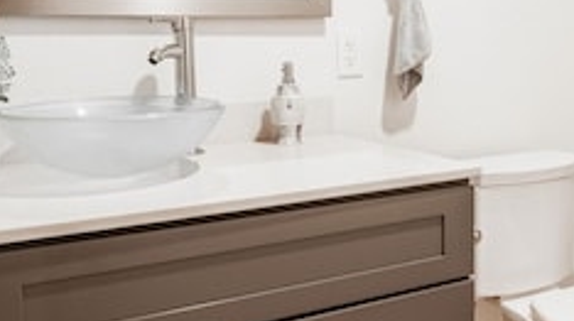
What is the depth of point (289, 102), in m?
1.626
